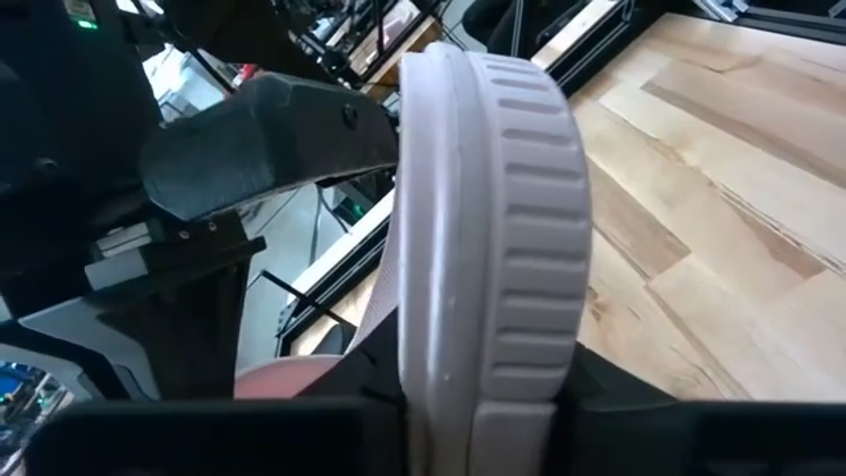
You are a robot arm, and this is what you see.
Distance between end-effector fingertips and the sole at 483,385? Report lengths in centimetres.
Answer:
4.7 centimetres.
